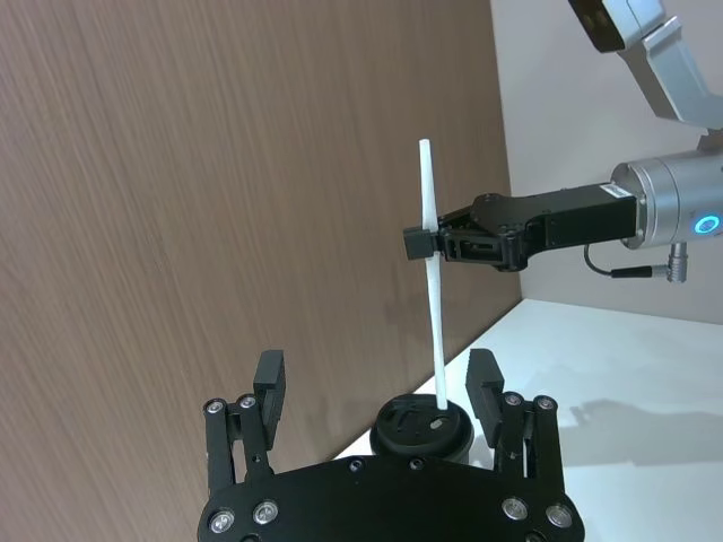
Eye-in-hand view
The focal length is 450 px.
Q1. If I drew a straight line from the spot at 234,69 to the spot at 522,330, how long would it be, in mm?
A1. Close to 563 mm.

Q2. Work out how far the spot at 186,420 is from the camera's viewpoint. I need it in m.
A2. The camera is 0.390 m from the spot at 186,420.

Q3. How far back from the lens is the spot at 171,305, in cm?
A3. The spot at 171,305 sits about 37.0 cm away.

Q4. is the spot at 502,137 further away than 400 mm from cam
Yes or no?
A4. Yes

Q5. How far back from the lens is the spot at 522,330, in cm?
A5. Roughly 71.3 cm.

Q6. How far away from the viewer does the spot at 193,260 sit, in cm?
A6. I'd estimate 38.1 cm.

